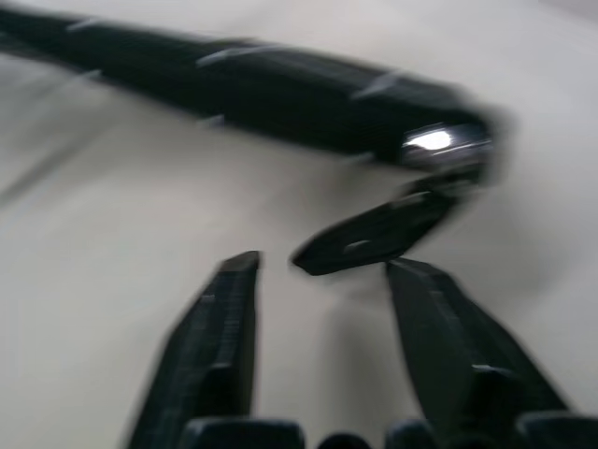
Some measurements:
the surface at <459, 298> observed depth (cm): 7.3
the surface at <437, 279> observed depth (cm): 7.8
the surface at <417, 243> observed depth (cm): 10.5
the surface at <327, 246> observed depth (cm): 11.3
the surface at <224, 282> observed depth (cm): 7.6
the surface at <400, 352> observed depth (cm): 10.0
the surface at <216, 317> range from camera (cm): 6.7
direct distance the surface at <417, 243>–the surface at <459, 298> (cm): 3.3
